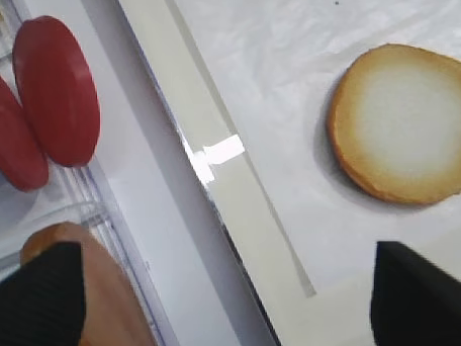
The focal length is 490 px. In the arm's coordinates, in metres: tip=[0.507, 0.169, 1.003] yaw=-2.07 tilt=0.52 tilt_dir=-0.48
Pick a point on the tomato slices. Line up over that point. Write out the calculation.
Tomato slices: at (29, 109)
Spot straight below the gripper: (230, 252)
Gap right in the image: about -0.114 m
Gap up in the image: about 0.081 m
Image right, in the arm's axes = (cos(yaw), sin(yaw)) = (cos(-2.07), sin(-2.07)) = (-0.479, -0.878)
Image up, in the arm's axes = (-sin(yaw), cos(yaw)) = (0.878, -0.479)
Move = gap right * image right + gap up * image up = -0.114 * (-0.479, -0.878) + 0.081 * (0.878, -0.479) = (0.126, 0.061) m
Goal = tip + move = (0.507, 0.169) + (0.126, 0.061) = (0.633, 0.230) m
Distance to move = sqrt(0.126^2 + 0.061^2) = 0.140 m
Lined up before moving (within 0.02 m)? 0.140 >= 0.02, so no
